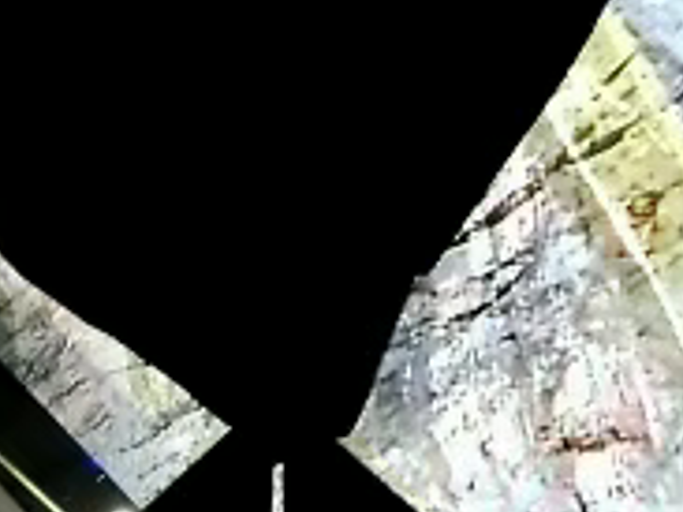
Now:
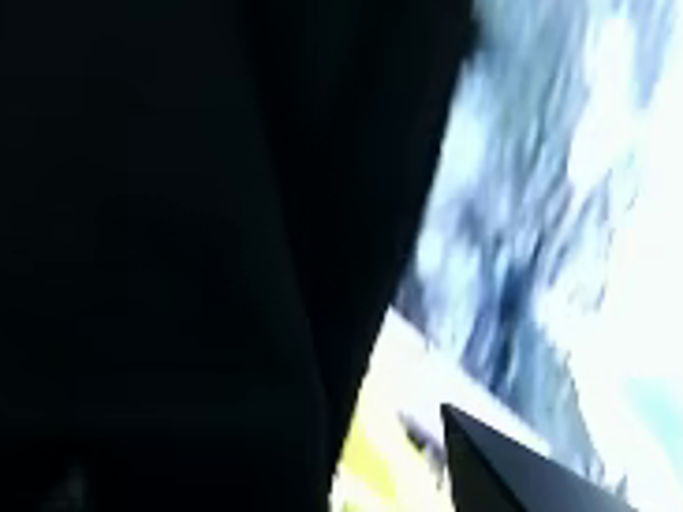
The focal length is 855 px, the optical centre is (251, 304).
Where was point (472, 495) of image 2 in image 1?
on the gripper
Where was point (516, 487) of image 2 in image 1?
on the gripper
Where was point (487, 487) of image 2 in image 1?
on the gripper
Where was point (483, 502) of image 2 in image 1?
on the gripper
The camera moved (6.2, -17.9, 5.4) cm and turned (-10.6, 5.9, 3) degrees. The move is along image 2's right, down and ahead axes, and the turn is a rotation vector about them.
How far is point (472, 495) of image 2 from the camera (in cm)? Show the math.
Same point in image 1: it moves with the camera, so can't triangulate
Depth by eye ≈ 17.9 cm
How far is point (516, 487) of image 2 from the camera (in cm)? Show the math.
Same point in image 1: it moves with the camera, so can't triangulate
Depth by eye ≈ 15.5 cm
